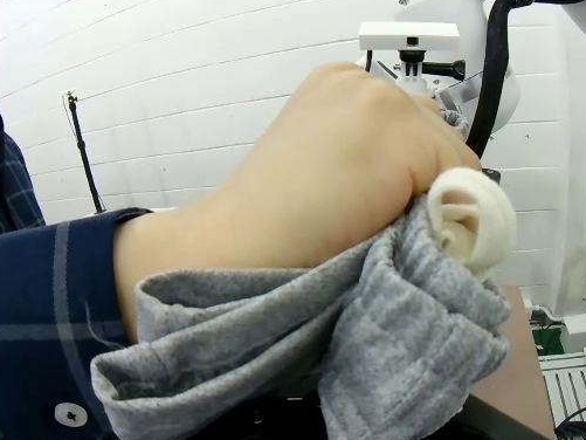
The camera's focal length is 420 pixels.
Depth estimate for pixel (76, 66), please. Answer in a sentence. Answer: The image puts pixel (76, 66) at a depth of 1.96m.
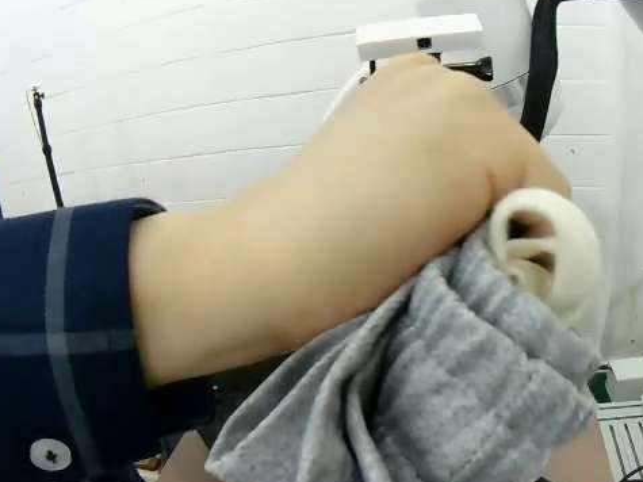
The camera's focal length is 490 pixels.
Depth estimate for pixel (592, 461), please. Answer in a sentence. Answer: The image puts pixel (592, 461) at a depth of 0.50m.
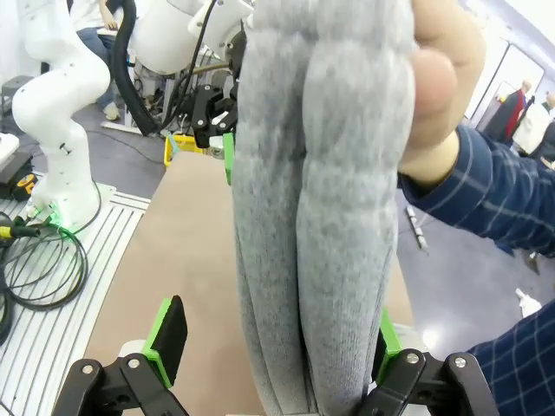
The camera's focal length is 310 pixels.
Depth estimate for pixel (443, 269), please. Answer in a sentence. Answer: The image puts pixel (443, 269) at a depth of 2.12m.
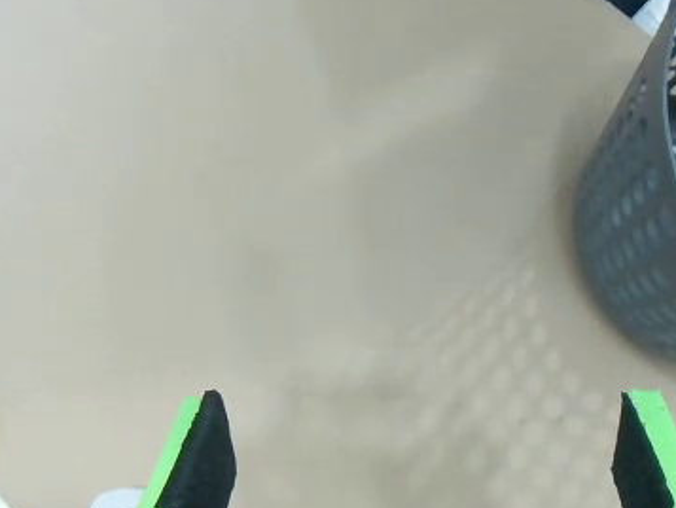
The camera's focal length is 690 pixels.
Depth estimate for pixel (447, 78), please. Answer in a sentence. Answer: The image puts pixel (447, 78) at a depth of 0.49m.
